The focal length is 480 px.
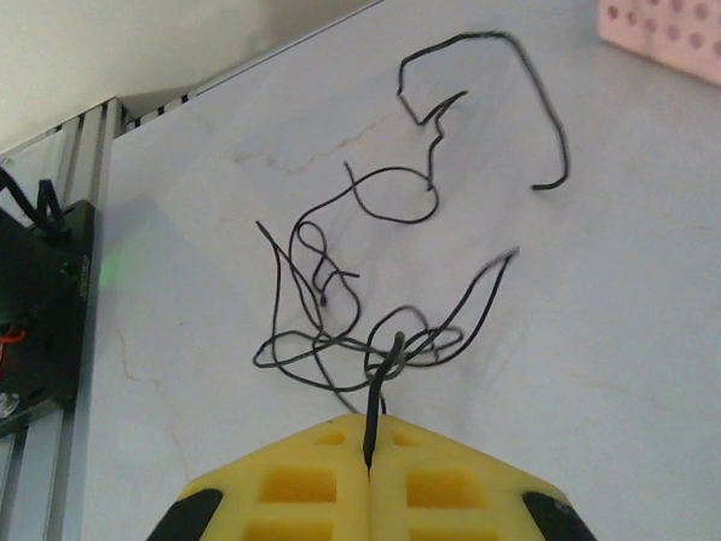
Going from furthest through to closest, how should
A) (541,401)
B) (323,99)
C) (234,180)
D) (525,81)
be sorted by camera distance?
(323,99), (234,180), (525,81), (541,401)

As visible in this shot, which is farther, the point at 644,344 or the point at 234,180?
the point at 234,180

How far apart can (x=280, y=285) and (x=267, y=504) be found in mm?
209

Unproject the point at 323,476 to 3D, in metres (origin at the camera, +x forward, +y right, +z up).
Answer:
(0.072, -0.006, -0.031)

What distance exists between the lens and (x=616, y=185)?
0.766ft

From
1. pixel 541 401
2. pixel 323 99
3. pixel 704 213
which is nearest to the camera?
pixel 541 401

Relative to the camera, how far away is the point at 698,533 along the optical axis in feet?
0.464

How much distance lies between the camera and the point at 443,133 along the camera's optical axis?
0.999 feet

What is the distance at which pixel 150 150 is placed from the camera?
43.0 cm

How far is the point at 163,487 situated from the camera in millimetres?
211

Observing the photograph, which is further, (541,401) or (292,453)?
(541,401)

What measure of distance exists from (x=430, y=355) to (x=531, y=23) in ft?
0.935

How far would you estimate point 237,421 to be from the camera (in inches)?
8.66

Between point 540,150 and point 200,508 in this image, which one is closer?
point 200,508

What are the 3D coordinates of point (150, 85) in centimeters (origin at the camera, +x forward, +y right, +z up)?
(55.3, -24.6, 21.7)

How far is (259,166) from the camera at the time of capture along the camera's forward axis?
0.352 metres

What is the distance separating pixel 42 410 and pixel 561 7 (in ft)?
1.437

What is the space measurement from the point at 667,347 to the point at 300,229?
0.198 m

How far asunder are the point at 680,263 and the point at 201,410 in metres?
0.226

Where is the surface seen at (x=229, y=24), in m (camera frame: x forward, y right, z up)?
(0.536, -0.149, 0.279)

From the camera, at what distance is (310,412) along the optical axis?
21.1 centimetres

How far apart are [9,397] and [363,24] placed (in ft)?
1.345

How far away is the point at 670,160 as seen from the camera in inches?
9.12
